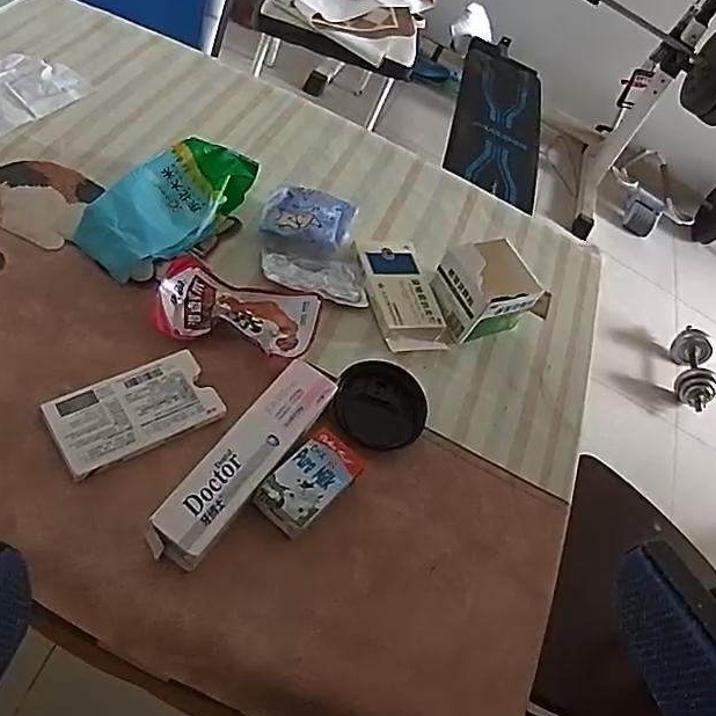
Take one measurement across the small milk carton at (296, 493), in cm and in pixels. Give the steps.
Actual span ≈ 9.2 cm
Endpoints: (269, 520), (346, 444)
Span in pixels = sqrt((346 - 269)^2 + (520 - 444)^2) = 108 px
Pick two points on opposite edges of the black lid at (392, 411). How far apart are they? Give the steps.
Actual span ≈ 8.9 cm
Endpoints: (336, 392), (425, 422)
Span in pixels = sqrt((425 - 336)^2 + (422 - 392)^2) = 94 px
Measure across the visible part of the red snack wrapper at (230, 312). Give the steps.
Actual span ≈ 15.8 cm
Endpoints: (155, 289), (312, 339)
Span in pixels = sqrt((312 - 155)^2 + (339 - 289)^2) = 165 px
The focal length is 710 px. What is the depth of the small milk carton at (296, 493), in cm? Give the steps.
Distance from the camera = focal length * actual span / span in pixels = 710 * 9.2 / 108 = 60.5 cm
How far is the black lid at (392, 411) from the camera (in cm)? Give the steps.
Distance from the camera = focal length * actual span / span in pixels = 710 * 8.9 / 94 = 67.2 cm
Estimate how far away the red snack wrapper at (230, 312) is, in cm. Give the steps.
Distance from the camera = focal length * actual span / span in pixels = 710 * 15.8 / 165 = 68.0 cm
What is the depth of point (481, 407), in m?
0.715
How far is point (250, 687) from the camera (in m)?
0.490
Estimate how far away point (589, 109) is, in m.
2.586
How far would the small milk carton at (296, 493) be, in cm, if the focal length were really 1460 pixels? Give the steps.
Distance from the camera = focal length * actual span / span in pixels = 1460 * 9.2 / 108 = 124.4 cm
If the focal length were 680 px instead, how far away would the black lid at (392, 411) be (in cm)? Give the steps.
Distance from the camera = focal length * actual span / span in pixels = 680 * 8.9 / 94 = 64.4 cm
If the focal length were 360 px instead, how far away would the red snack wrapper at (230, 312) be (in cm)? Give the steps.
Distance from the camera = focal length * actual span / span in pixels = 360 * 15.8 / 165 = 34.5 cm
